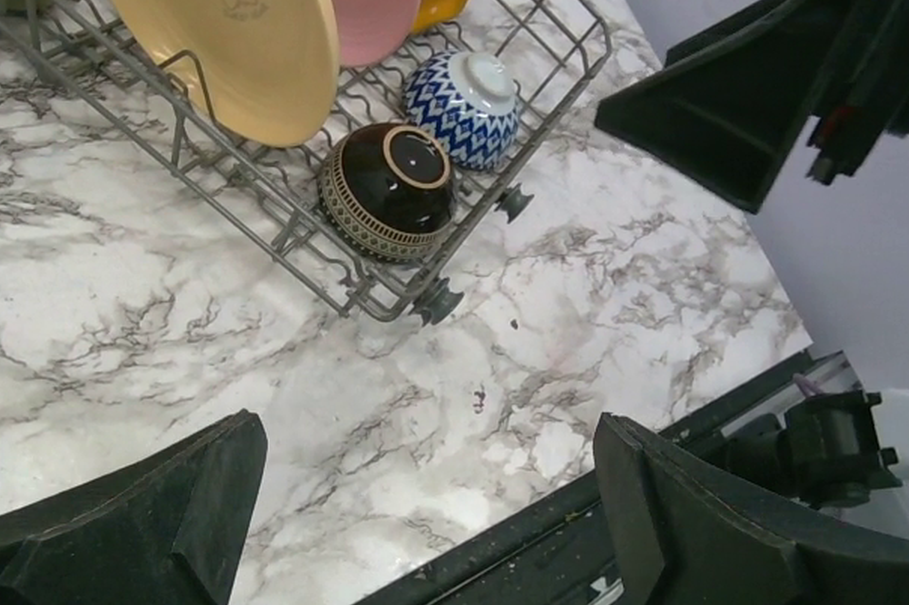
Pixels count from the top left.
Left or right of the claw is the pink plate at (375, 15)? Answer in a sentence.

Measured against the claw, the pink plate at (375, 15) lies left.

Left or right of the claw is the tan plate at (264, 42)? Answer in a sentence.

Measured against the claw, the tan plate at (264, 42) lies left.

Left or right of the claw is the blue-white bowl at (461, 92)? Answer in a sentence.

Measured against the claw, the blue-white bowl lies right.

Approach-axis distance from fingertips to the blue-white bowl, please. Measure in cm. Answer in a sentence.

The forward offset of the blue-white bowl from the gripper's fingertips along the gripper's pointing direction is 41.1 centimeters.

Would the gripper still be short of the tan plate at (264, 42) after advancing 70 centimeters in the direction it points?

Nope

